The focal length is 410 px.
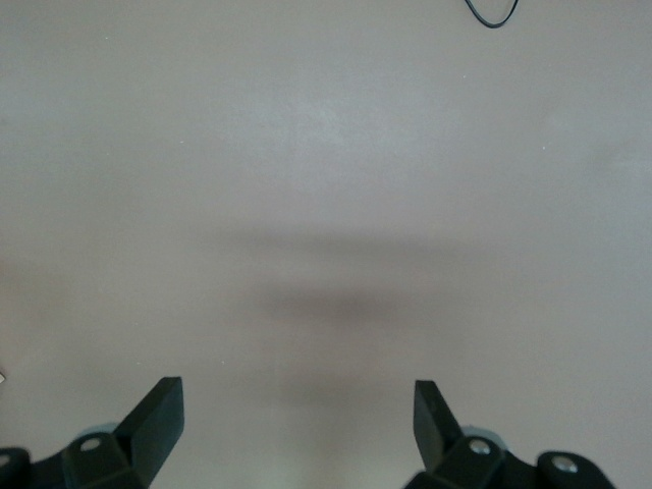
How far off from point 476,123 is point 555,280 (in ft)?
0.832

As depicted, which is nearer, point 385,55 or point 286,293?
point 385,55

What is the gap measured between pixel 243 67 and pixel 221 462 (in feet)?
1.911

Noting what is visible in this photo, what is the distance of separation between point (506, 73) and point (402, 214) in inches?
8.95

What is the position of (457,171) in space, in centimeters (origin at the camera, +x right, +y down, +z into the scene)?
(17.3, -9.6, 55.7)

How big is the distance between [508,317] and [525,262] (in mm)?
85

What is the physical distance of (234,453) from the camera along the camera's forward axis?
0.631 meters

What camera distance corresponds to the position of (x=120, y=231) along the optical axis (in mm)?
573

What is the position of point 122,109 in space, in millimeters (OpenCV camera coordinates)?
(-280, -176, 543)

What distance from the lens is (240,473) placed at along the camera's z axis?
63.6 cm

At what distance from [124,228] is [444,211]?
45.0 cm

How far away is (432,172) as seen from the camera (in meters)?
0.557

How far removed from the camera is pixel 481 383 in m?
0.615

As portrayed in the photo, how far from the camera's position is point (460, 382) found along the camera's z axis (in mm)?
614

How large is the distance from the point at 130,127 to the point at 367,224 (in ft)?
1.134

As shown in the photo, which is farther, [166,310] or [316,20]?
[166,310]

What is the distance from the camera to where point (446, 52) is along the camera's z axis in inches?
20.88

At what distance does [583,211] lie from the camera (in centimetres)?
56.9

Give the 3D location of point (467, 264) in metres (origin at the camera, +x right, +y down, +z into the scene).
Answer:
(0.194, 0.033, 0.583)

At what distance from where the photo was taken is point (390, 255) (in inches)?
22.86
